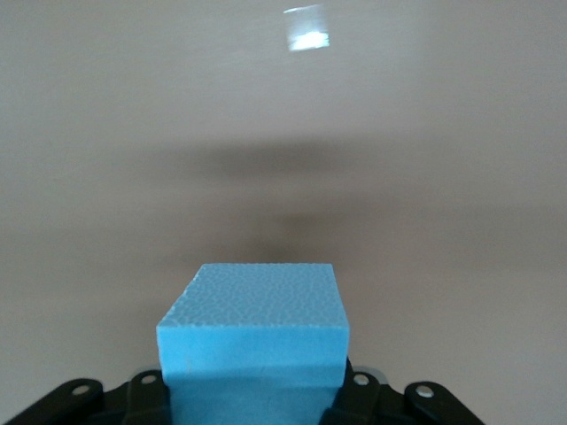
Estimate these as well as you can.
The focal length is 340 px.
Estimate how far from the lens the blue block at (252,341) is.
~10.9 cm
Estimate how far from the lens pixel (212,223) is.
~29.8 cm
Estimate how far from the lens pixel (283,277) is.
~14.5 cm
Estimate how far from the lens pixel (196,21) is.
~24.7 cm
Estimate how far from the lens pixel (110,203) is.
~29.3 cm
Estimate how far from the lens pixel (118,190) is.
~28.9 cm
